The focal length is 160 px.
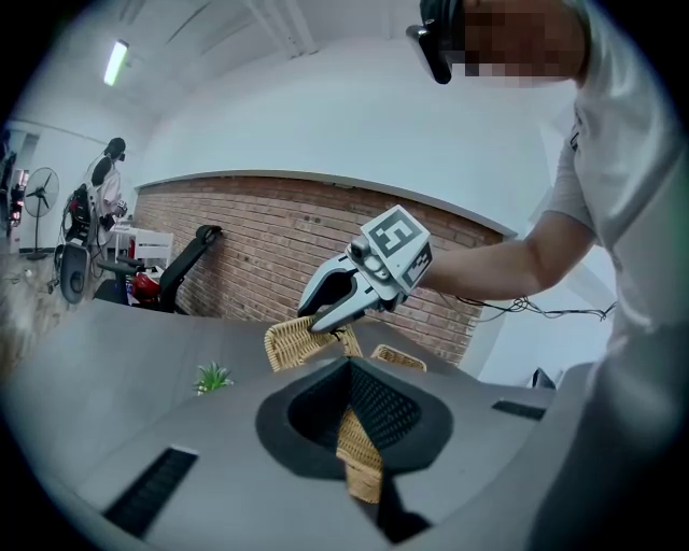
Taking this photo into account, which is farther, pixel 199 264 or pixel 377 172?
pixel 199 264

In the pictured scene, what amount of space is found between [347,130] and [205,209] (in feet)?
4.363

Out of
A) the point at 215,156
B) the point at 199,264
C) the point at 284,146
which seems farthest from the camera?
the point at 199,264

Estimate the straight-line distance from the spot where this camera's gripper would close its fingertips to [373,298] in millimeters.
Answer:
96

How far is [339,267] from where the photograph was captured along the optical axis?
0.773 feet

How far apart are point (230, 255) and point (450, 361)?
1.635m

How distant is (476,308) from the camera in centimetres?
76.2

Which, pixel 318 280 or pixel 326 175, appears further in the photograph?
pixel 326 175

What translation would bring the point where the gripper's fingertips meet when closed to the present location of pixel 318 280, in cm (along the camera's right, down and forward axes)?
(-5.0, -4.9, 12.7)

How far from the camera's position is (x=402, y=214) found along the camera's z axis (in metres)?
0.192

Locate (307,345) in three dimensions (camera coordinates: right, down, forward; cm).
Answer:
(-5.2, 9.1, 20.2)

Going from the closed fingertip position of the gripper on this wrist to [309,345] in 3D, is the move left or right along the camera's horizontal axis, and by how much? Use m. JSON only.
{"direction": "left", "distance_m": 0.057}

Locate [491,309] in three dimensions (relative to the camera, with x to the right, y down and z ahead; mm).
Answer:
(764, 169, 682)

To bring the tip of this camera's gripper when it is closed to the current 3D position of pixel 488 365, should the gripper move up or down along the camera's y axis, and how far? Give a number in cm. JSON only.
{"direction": "down", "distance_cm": 37.4}

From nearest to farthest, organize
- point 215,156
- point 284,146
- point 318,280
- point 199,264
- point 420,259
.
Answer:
1. point 420,259
2. point 318,280
3. point 284,146
4. point 215,156
5. point 199,264

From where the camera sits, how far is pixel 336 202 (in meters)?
0.879

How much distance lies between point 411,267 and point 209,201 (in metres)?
1.691

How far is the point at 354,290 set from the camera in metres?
0.210

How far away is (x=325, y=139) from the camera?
736mm

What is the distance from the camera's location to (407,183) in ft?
2.217

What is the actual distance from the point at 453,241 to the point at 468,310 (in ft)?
1.285

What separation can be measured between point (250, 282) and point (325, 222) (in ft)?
2.177

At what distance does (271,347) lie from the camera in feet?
0.542

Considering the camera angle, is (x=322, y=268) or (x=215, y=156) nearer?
(x=322, y=268)

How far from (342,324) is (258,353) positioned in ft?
0.980

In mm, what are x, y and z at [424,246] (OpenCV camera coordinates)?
(88, -34, 171)

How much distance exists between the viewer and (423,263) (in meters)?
0.194
